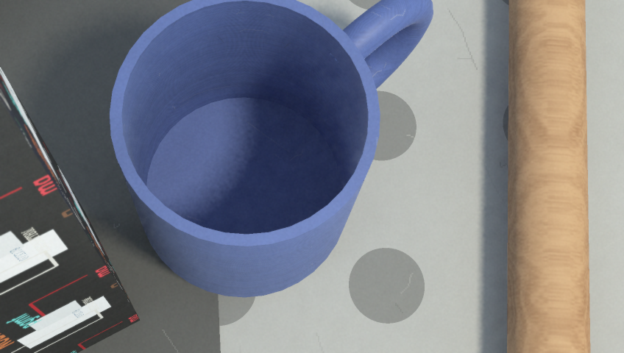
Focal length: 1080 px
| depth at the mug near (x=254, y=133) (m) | 0.346 |
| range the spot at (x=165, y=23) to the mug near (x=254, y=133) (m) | 0.078 |
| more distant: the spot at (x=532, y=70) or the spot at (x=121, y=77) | spot at (x=532, y=70) |
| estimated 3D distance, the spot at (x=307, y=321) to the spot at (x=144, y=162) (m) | 0.071 |
